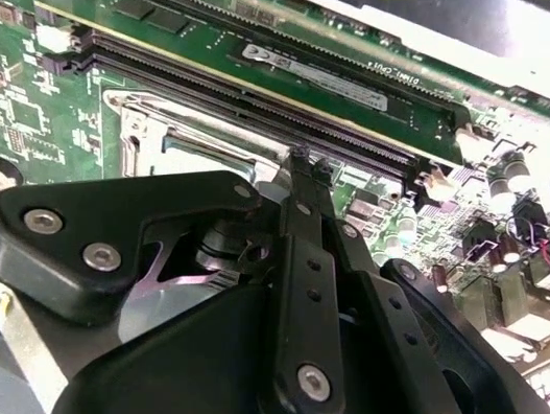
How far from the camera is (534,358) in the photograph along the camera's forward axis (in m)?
0.180

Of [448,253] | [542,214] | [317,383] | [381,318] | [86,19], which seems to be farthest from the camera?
[448,253]

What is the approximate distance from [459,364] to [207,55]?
10.6 cm

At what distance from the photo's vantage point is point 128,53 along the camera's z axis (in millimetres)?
155

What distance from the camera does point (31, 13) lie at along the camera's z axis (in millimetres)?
155

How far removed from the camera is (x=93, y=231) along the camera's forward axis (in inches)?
2.95

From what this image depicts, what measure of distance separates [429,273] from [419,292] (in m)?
0.100

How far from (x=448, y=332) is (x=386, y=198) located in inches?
3.35

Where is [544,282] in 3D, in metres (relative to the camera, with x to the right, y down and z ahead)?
(0.110, 0.031, 0.169)

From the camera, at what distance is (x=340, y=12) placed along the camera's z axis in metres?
0.064

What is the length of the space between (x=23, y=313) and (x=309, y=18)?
11.5 cm

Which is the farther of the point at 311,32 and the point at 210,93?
the point at 210,93

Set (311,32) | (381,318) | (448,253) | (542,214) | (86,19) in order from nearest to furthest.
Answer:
(381,318), (86,19), (311,32), (542,214), (448,253)

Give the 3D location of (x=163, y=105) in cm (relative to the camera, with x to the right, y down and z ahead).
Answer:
(-4.6, -4.2, 17.0)

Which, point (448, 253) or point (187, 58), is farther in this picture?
point (448, 253)

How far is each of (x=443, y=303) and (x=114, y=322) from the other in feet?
0.272

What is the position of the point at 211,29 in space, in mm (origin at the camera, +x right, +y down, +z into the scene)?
(-21, -57, 133)

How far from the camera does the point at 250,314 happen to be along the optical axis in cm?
8.0

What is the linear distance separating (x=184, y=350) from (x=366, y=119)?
0.086 meters

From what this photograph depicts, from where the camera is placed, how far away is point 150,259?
9.4 cm

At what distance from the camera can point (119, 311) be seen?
2.89 inches

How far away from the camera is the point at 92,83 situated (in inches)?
6.78

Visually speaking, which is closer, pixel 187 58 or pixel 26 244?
pixel 26 244
